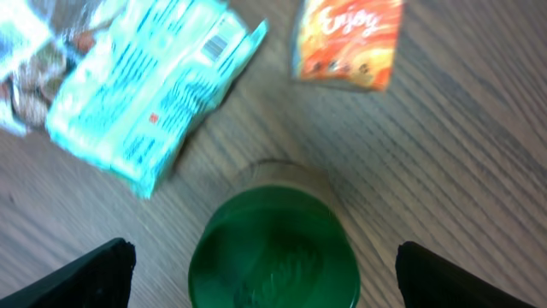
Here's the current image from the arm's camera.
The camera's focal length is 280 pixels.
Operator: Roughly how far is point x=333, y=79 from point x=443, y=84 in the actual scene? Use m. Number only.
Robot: 0.079
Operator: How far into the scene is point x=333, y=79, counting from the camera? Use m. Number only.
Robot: 0.148
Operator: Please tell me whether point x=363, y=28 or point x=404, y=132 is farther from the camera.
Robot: point x=404, y=132
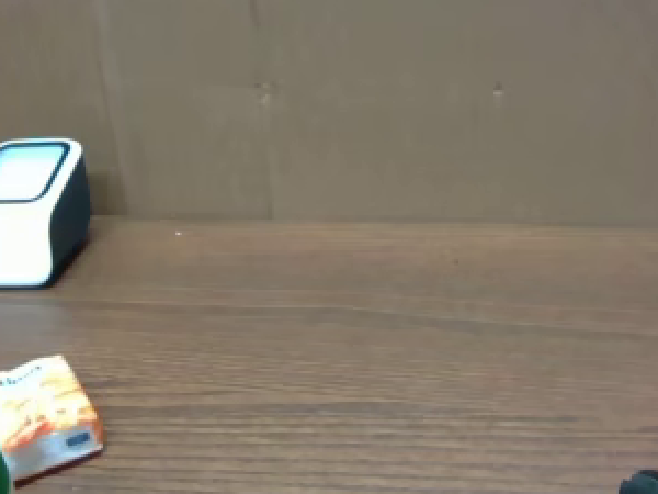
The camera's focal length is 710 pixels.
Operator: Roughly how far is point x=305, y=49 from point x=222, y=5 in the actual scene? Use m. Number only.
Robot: 0.078
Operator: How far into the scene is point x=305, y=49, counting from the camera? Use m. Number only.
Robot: 0.587
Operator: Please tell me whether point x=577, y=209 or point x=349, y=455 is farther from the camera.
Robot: point x=577, y=209
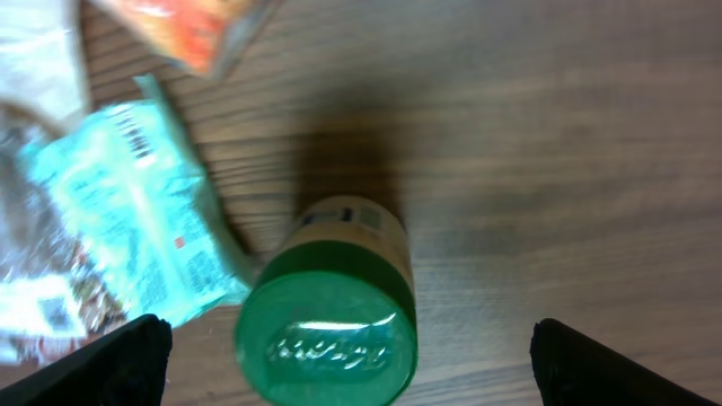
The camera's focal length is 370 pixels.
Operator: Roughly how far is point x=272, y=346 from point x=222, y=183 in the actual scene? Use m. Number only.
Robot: 0.105
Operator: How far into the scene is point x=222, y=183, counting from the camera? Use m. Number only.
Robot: 0.200
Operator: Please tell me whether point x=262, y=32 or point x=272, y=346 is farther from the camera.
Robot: point x=262, y=32
